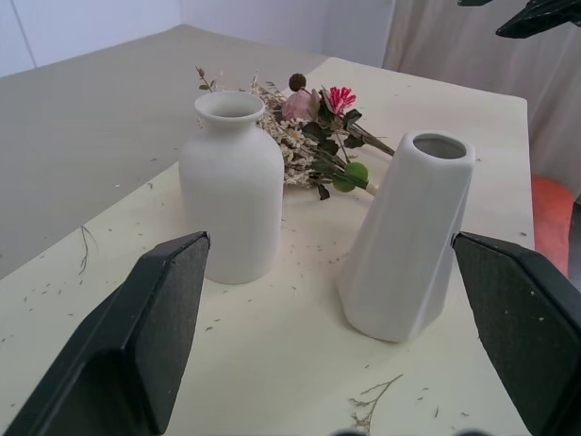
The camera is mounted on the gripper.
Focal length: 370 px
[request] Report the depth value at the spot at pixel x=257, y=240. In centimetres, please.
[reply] 27.2
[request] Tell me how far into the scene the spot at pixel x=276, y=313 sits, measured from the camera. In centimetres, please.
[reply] 27.4
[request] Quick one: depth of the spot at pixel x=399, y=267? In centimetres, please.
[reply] 22.4
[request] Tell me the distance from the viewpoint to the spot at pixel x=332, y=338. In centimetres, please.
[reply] 26.0
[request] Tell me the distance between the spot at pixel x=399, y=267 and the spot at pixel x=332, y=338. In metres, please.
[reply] 0.075
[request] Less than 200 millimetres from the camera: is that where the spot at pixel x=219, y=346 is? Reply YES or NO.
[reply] NO.
